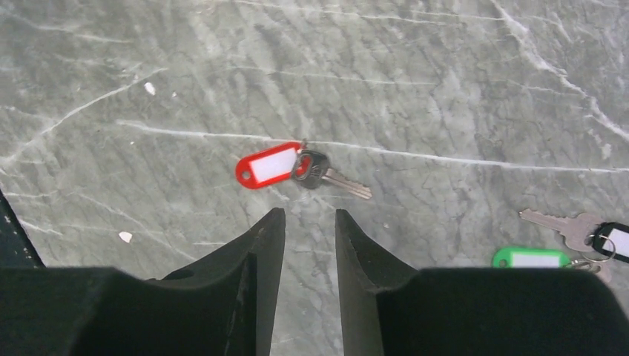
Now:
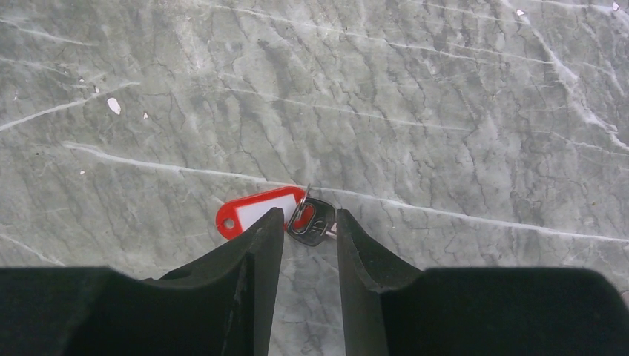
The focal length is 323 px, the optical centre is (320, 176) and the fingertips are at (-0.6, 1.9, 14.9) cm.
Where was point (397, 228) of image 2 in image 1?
[381, 170]
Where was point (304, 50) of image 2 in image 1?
[292, 29]
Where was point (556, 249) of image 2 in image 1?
[518, 180]
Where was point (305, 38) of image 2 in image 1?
[292, 19]
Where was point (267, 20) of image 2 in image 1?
[260, 7]
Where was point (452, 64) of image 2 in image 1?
[415, 28]
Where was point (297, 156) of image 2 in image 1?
[294, 117]
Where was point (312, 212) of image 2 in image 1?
[309, 162]
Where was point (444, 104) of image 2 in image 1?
[412, 63]
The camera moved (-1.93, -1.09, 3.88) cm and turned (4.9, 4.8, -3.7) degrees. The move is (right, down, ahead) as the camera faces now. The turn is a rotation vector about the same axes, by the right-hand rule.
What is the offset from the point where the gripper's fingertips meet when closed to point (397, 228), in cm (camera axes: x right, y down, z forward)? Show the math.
In image 1: (381, 170)
Lens distortion: small
With the camera's turn undone = (381, 170) rotated by (-4.9, -4.8, 3.7) degrees = (353, 201)
Parallax in x = 353 − 397 = -44 px
Pixels from centre = 353 − 320 = 33 px
Depth = (focal length × move right − pixels from centre × move ahead) / parallax = (323 × (-1.93) − 33 × 3.88) / (-44) = (-623.39 − 128.04) / (-44) = -751.43 / (-44) = 17.1 cm
Right of the camera = (x − centre x) × depth / focal length = (397 − 320) × 17.1 / 323 = 4.1 cm
Down from the camera = (y − centre y) × depth / focal length = (228 − 176) × 17.1 / 323 = 2.8 cm
Offset = (right, down, depth) − fingertips = (4.1, 2.8, 17.1) − (-0.6, 1.9, 14.9) = (4.7, 0.9, 2.2) cm
Would the fingertips close on that exact spot? no
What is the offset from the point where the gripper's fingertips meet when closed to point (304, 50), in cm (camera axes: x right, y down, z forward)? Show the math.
In image 1: (292, 29)
Lens distortion: small
With the camera's turn undone = (292, 29) rotated by (-4.9, -4.8, 3.7) degrees = (274, 58)
Parallax in x = 274 − 304 = -30 px
Pixels from centre = 274 − 320 = -46 px
Depth = (focal length × move right − pixels from centre × move ahead) / parallax = (323 × (-1.93) − (-46) × 3.88) / (-30) = (-623.39 − (-178.48)) / (-30) = -444.91 / (-30) = 14.8 cm
Right of the camera = (x − centre x) × depth / focal length = (304 − 320) × 14.8 / 323 = -0.7 cm
Down from the camera = (y − centre y) × depth / focal length = (50 − 176) × 14.8 / 323 = -5.8 cm
Offset = (right, down, depth) − fingertips = (-0.7, -5.8, 14.8) − (-0.6, 1.9, 14.9) = (-0.1, -7.7, -0.1) cm
Would the fingertips close on that exact spot? no
